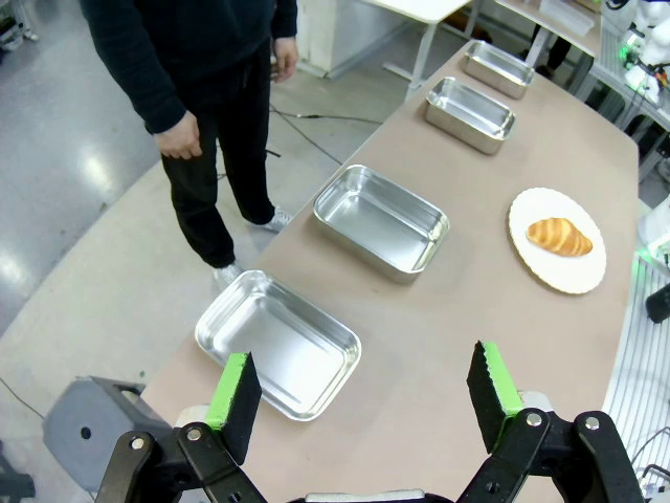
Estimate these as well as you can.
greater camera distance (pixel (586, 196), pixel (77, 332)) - pixel (77, 332)
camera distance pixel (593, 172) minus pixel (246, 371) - 60.3cm
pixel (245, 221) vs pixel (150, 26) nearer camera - pixel (150, 26)
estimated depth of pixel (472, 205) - 64.2cm
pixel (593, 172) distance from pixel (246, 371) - 91.3cm
